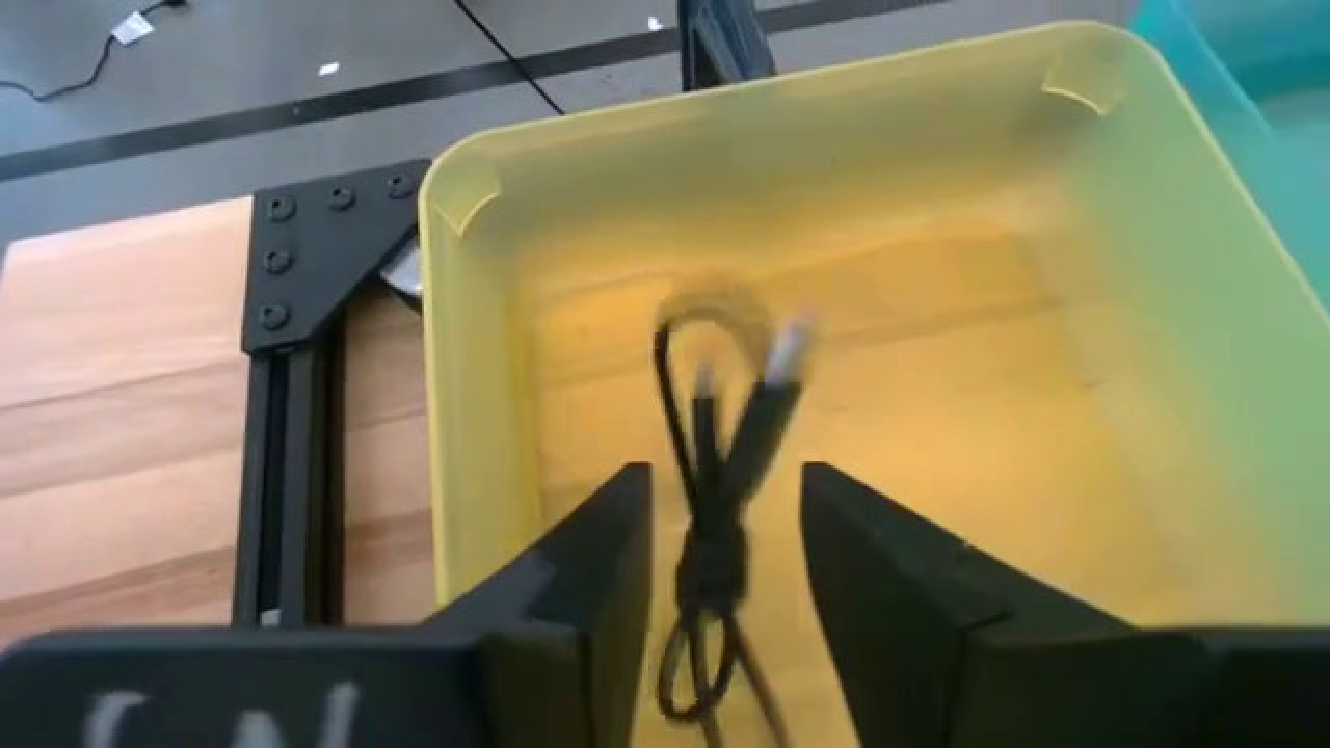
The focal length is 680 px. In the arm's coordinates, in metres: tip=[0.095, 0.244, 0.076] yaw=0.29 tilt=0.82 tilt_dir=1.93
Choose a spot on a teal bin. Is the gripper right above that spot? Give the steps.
Teal bin: pixel (1243, 48)
Spot straight below the gripper: (733, 585)
Offset right in the image ≈ 0.163 m
Offset up in the image ≈ 0.151 m
Image right, in the arm's axes = (cos(yaw), sin(yaw)) = (cos(0.29), sin(0.29)) = (0.958, 0.286)
Image up, in the arm's axes = (-sin(yaw), cos(yaw)) = (-0.286, 0.958)
Move = offset right × image right + offset up × image up = 0.163 × (0.958, 0.286) + 0.151 × (-0.286, 0.958) = (0.113, 0.191) m
New position = tip + move = (0.095, 0.244) + (0.113, 0.191) = (0.208, 0.435) m
Distance to move = √(0.113² + 0.191²) = 0.222 m
Lined up (within 0.02 m)? 0.222 ≥ 0.02, so no
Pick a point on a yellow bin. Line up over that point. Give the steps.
Yellow bin: pixel (971, 196)
Spot straight below the gripper: (733, 585)
Offset right in the image ≈ 0.083 m
Offset up in the image ≈ 0.119 m
Image right, in the arm's axes = (cos(yaw), sin(yaw)) = (cos(0.29), sin(0.29)) = (0.958, 0.286)
Image up, in the arm's axes = (-sin(yaw), cos(yaw)) = (-0.286, 0.958)
Move = offset right × image right + offset up × image up = 0.083 × (0.958, 0.286) + 0.119 × (-0.286, 0.958) = (0.045, 0.138) m
New position = tip + move = (0.095, 0.244) + (0.045, 0.138) = (0.140, 0.382) m
Distance to move = √(0.045² + 0.138²) = 0.145 m
Lined up already (within 0.02 m)? 0.145 ≥ 0.02, so no
